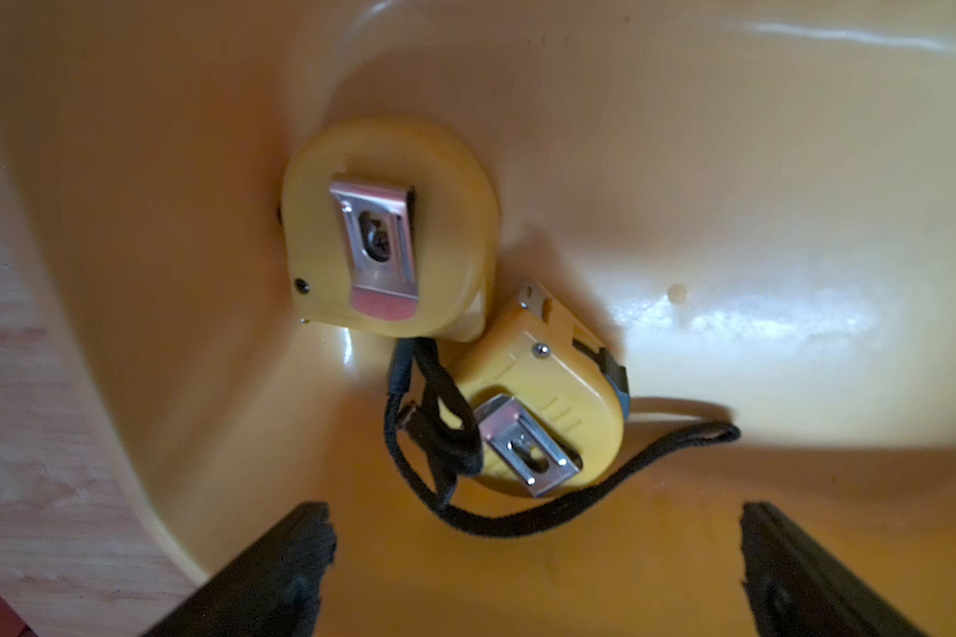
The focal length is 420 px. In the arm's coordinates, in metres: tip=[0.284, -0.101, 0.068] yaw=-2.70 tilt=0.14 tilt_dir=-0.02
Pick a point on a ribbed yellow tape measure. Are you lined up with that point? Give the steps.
Ribbed yellow tape measure: pixel (538, 401)
Spot straight below the gripper: (536, 436)
Error right in the picture ≈ 0.000 m
Error up in the picture ≈ 0.010 m
Picture right, in the arm's axes = (cos(yaw), sin(yaw)) = (cos(-2.70), sin(-2.70)) = (-0.904, -0.427)
Picture up, in the arm's axes = (-sin(yaw), cos(yaw)) = (0.427, -0.904)
Move = error right × picture right + error up × picture up = 0.000 × (-0.904, -0.427) + 0.010 × (0.427, -0.904) = (0.004, -0.009) m
Target = tip + move = (0.284, -0.101) + (0.004, -0.009) = (0.288, -0.110) m
Distance to move = √(0.004² + (-0.009)²) = 0.010 m
Lined up (within 0.02 m)? 0.010 < 0.02, so yes
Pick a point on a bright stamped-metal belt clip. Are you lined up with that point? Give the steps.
Bright stamped-metal belt clip: pixel (377, 238)
Spot straight below the gripper: (536, 436)
Error right in the picture ≈ -0.041 m
Error up in the picture ≈ 0.054 m
Picture right, in the arm's axes = (cos(yaw), sin(yaw)) = (cos(-2.70), sin(-2.70)) = (-0.904, -0.427)
Picture up, in the arm's axes = (-sin(yaw), cos(yaw)) = (0.427, -0.904)
Move = error right × picture right + error up × picture up = -0.041 × (-0.904, -0.427) + 0.054 × (0.427, -0.904) = (0.060, -0.031) m
Target = tip + move = (0.284, -0.101) + (0.060, -0.031) = (0.344, -0.132) m
Distance to move = √(0.060² + (-0.031)²) = 0.068 m
Lined up (within 0.02 m)? 0.068 ≥ 0.02, so no
